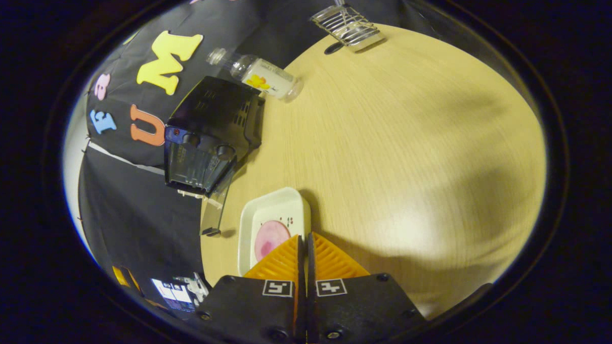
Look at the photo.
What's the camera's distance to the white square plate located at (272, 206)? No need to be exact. About 0.21 m.
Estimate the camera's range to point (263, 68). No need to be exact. About 0.21 m.
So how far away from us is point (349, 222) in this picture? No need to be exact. About 0.14 m.
